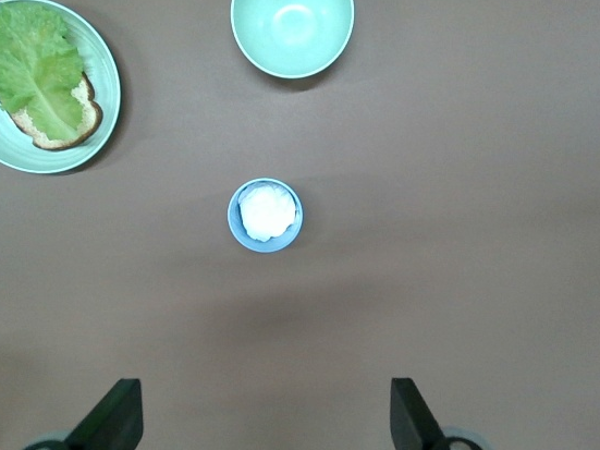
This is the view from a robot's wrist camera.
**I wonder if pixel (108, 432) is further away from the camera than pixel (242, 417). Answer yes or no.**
no

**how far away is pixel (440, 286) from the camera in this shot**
around 56.8 cm

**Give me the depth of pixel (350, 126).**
around 52.9 cm

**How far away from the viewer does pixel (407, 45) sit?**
around 51.4 cm

